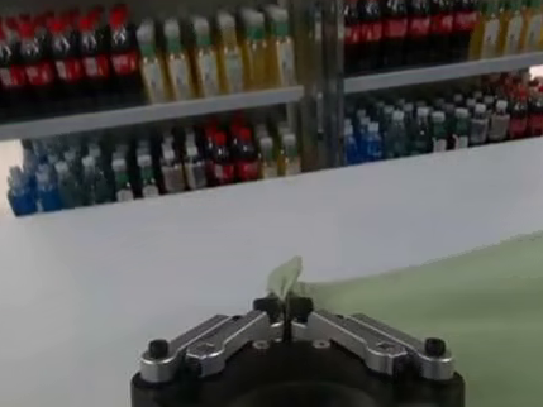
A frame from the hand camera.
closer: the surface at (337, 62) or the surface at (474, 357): surface at (474, 357)
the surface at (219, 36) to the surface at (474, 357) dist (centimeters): 102
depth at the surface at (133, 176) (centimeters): 120
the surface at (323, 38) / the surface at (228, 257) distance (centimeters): 80
